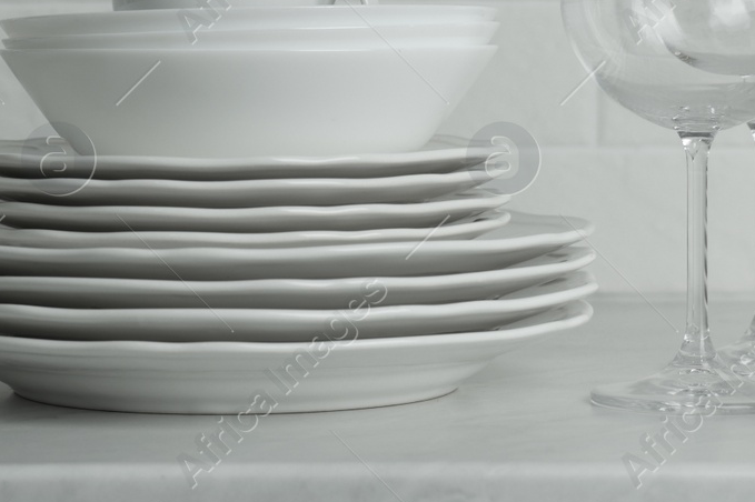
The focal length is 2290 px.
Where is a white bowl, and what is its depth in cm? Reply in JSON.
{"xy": [248, 99], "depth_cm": 87.2}
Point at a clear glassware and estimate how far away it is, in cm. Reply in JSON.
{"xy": [699, 49], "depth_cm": 83.8}
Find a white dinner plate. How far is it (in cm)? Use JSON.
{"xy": [248, 262], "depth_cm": 82.9}
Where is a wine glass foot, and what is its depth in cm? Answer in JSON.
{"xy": [696, 393], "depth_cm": 84.7}
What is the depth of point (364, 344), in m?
0.820
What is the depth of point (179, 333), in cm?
82.4
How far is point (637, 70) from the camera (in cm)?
84.4
